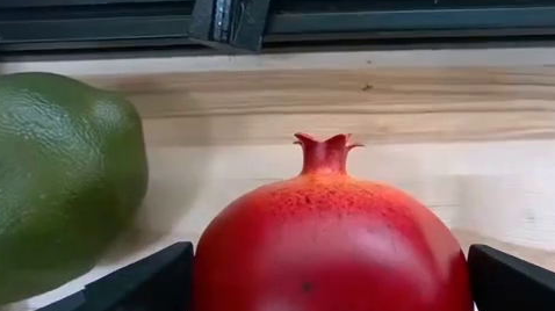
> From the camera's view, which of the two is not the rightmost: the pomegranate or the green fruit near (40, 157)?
the green fruit
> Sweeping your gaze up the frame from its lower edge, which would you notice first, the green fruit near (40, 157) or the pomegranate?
the pomegranate
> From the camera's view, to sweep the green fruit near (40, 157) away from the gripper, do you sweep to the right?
no
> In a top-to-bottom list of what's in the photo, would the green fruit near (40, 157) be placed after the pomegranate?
no
